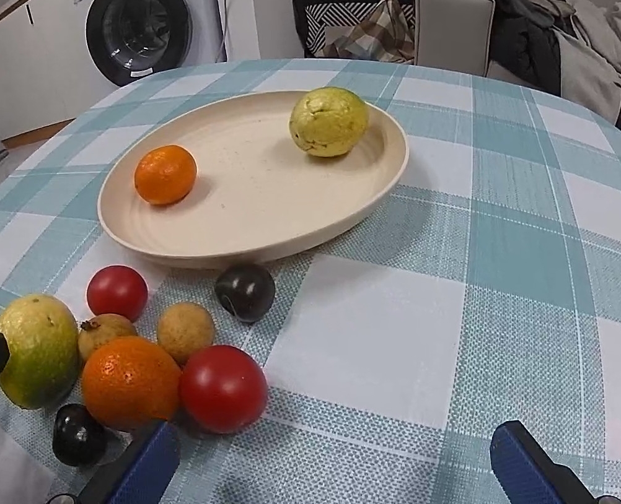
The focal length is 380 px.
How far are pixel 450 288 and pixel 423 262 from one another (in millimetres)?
20

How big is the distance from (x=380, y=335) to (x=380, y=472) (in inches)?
2.34

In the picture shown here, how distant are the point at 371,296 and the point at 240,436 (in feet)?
0.282

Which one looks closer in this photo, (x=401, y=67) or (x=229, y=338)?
(x=229, y=338)

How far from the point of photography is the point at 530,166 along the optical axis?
0.835 ft

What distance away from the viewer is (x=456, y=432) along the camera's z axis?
12.4 cm

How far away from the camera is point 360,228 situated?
0.208m

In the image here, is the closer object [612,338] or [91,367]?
[91,367]

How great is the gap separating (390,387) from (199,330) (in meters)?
0.080

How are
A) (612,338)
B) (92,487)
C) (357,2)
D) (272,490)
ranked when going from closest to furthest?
(92,487) < (272,490) < (612,338) < (357,2)

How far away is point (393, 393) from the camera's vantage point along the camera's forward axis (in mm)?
139

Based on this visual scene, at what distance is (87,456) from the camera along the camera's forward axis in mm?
116

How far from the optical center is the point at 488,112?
32.4 centimetres

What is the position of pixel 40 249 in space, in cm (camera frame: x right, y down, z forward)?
(-20.1, -1.1, 23.2)

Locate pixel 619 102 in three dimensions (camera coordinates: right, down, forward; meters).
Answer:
(0.847, -0.480, 0.752)

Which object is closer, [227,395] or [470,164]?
[227,395]

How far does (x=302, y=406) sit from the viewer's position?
0.138 meters

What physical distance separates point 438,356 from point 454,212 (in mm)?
101

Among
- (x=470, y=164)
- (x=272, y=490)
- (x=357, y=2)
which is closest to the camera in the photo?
(x=272, y=490)

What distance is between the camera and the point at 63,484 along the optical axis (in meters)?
0.115

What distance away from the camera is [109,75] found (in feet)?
4.500

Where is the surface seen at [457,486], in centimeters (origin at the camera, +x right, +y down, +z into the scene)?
(5.2, 8.2, 10.9)

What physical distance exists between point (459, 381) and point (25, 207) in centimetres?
37.4
